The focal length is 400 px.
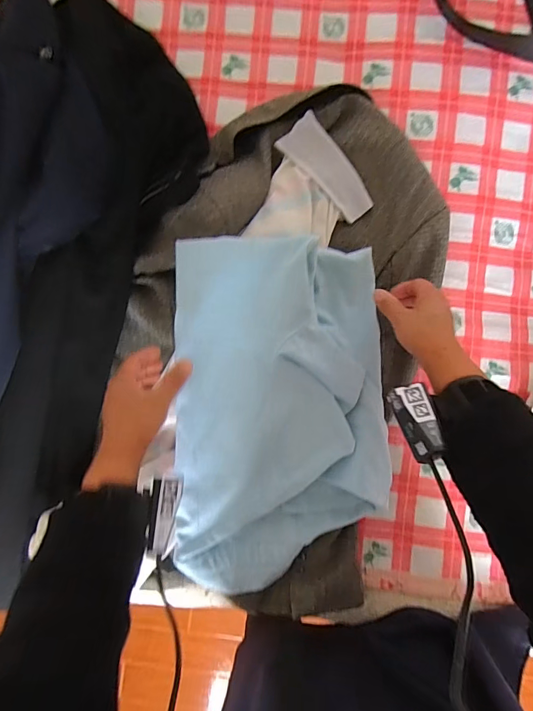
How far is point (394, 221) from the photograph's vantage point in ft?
1.678

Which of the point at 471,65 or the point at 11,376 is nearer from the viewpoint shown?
the point at 11,376

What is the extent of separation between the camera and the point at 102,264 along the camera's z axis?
504 mm

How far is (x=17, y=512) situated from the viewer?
20.13 inches

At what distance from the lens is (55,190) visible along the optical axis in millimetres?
472

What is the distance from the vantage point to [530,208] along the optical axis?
1.809 feet

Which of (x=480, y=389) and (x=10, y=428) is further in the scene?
(x=10, y=428)

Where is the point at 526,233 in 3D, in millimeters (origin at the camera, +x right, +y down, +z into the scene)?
(364, -170, 556)

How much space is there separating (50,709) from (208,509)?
0.228 meters

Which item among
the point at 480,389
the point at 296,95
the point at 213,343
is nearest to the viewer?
the point at 480,389

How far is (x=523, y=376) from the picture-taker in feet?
1.768

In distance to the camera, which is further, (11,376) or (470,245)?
(470,245)

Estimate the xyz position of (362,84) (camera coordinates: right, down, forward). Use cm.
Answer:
(13.3, -37.6, 55.0)

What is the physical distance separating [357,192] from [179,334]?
292 millimetres

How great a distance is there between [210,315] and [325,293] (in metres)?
0.145

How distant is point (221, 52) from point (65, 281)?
0.389 meters

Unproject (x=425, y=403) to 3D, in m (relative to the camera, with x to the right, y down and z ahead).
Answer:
(0.146, 0.044, 0.364)

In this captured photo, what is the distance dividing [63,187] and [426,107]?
486mm

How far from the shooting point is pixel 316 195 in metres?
0.507

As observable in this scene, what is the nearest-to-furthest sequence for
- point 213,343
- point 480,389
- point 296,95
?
point 480,389, point 213,343, point 296,95

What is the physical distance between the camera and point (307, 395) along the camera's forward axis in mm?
477

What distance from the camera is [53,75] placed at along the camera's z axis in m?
0.474

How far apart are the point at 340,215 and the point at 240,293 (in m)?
0.177
